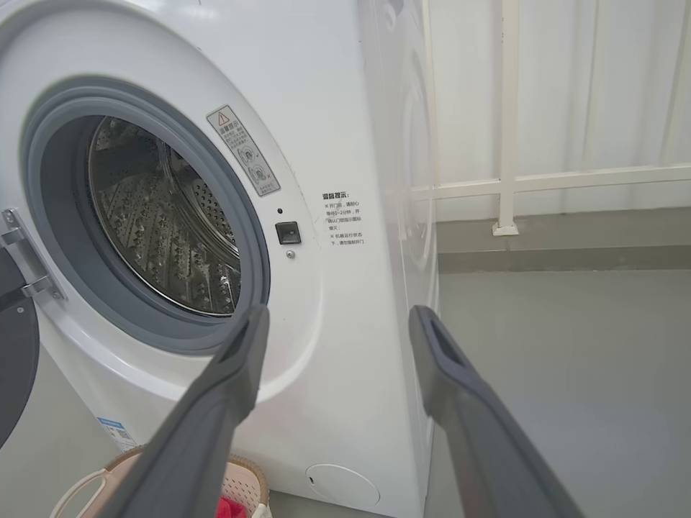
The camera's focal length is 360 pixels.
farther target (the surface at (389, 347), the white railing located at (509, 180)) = the white railing located at (509, 180)
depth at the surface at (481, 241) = 1044 mm
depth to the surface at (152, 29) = 264 mm
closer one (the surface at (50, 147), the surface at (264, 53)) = the surface at (264, 53)
